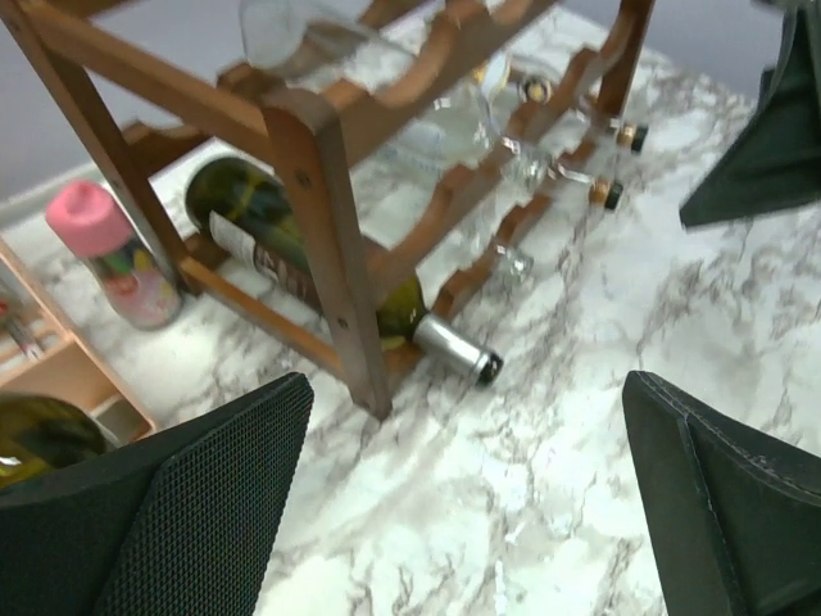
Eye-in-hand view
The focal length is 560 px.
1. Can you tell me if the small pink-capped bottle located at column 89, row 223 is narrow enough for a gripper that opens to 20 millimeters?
no
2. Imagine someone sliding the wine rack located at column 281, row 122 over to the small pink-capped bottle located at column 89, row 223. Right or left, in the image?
left
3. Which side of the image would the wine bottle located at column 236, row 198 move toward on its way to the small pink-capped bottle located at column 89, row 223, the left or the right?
left
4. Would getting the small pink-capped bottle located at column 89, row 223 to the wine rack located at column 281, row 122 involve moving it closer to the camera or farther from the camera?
closer
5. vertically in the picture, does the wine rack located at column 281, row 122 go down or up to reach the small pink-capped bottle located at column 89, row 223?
down
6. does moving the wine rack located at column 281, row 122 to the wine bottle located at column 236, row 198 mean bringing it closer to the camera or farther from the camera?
farther
